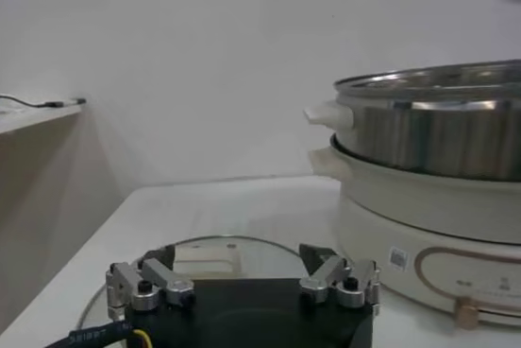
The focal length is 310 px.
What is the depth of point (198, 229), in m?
0.520
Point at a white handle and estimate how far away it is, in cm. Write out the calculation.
Pixel: (330, 115)
Edges: (306, 115), (353, 115)
Apparent span = 353 - 306 = 47 px
Real span ≈ 4.9 cm
Depth = focal length · real span / apparent span = 310 · 4.9 / 47 = 32.3 cm
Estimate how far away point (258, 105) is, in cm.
67.0
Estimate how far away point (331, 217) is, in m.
0.505
